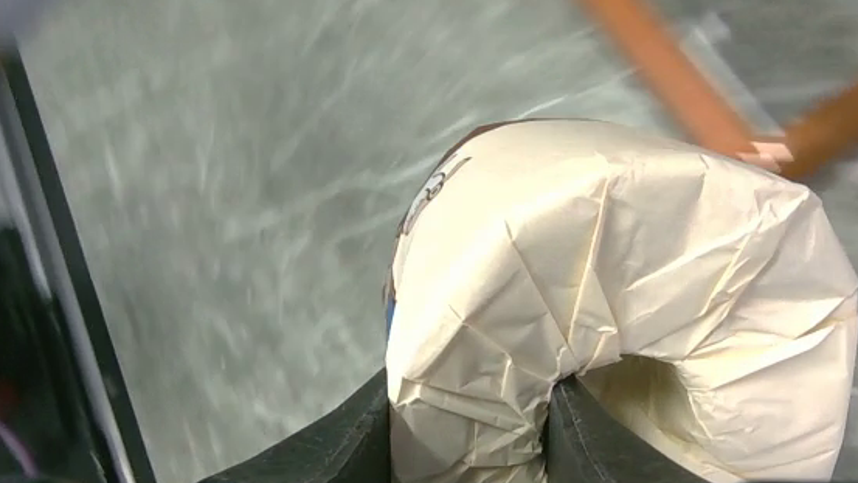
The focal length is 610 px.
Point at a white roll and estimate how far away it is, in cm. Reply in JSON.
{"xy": [644, 264], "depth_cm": 11.9}
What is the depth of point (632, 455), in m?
0.09
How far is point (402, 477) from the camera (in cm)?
12.1
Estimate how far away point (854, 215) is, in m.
0.25
